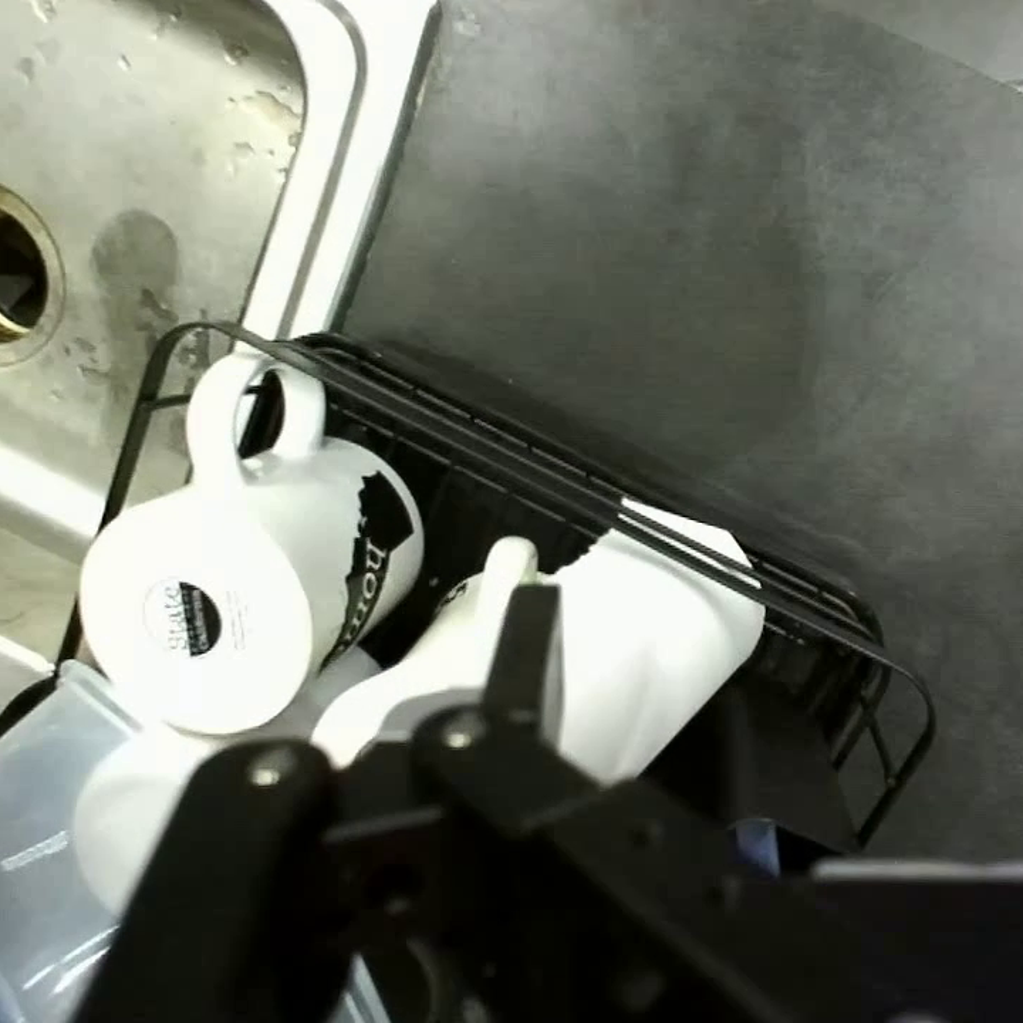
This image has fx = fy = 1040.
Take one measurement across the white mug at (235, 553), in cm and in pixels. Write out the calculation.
Real size ≈ 12.4 cm
Edge pixels: (112, 677), (347, 441)
Size in pixels = sqrt((347 - 112)^2 + (677 - 441)^2) = 333 px
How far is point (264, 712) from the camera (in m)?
0.356
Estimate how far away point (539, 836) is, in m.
0.090
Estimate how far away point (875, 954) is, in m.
0.074
